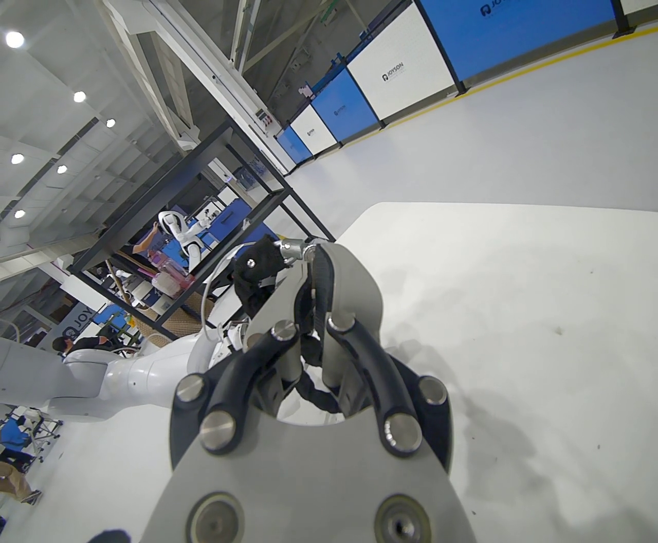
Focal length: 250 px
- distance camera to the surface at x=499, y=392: 0.23 m
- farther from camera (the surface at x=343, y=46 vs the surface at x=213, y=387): the surface at x=343, y=46
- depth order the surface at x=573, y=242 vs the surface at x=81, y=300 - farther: the surface at x=81, y=300
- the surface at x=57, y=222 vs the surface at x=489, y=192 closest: the surface at x=489, y=192
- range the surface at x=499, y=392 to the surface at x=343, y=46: 6.28 m
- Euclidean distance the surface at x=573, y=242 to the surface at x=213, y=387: 0.41 m
